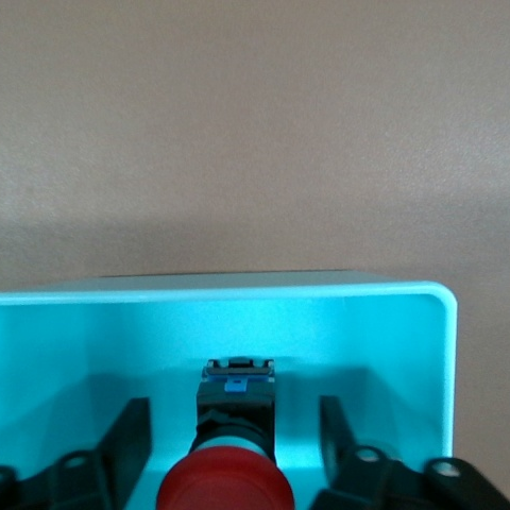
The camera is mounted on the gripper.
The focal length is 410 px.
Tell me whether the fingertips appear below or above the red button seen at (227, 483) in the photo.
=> above
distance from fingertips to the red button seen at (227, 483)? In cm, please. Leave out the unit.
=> 5.8
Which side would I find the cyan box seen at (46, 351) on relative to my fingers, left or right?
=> left
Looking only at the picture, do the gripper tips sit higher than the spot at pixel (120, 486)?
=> yes
